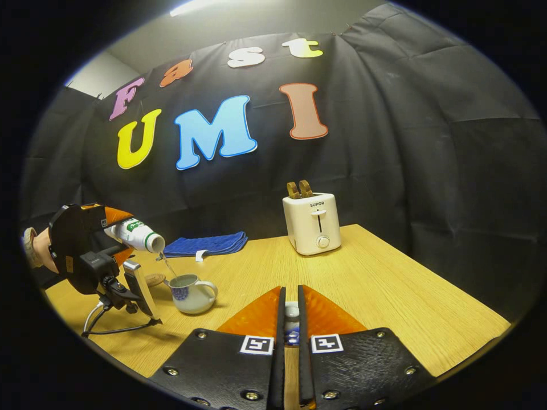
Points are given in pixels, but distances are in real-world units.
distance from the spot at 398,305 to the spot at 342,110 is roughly 80 centimeters
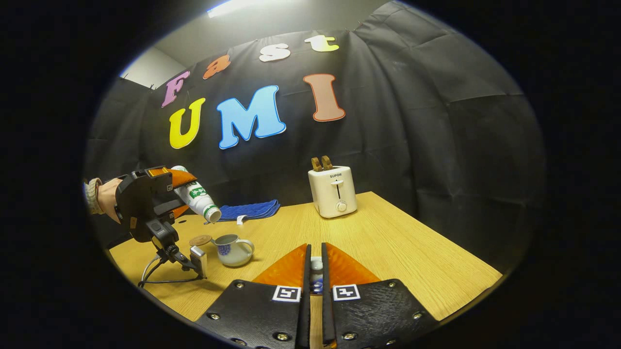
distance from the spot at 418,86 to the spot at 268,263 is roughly 85 centimeters
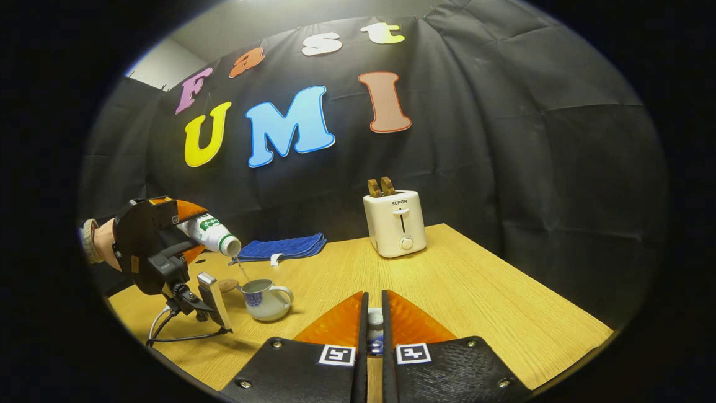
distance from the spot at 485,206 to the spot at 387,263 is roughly 39 centimeters
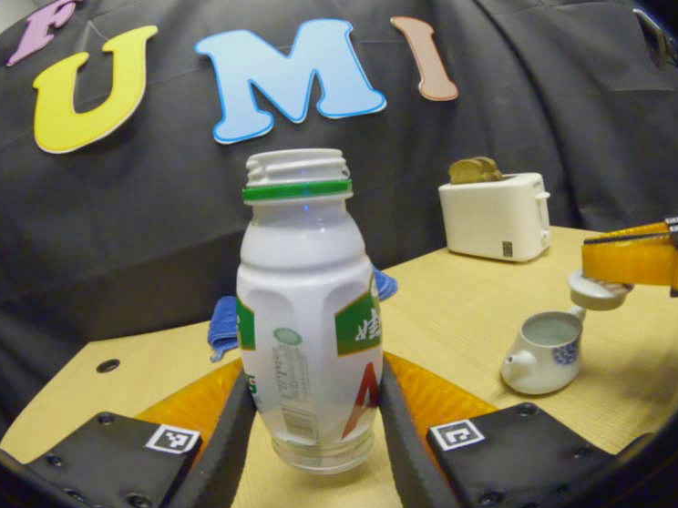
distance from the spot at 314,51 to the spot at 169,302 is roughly 70 centimeters
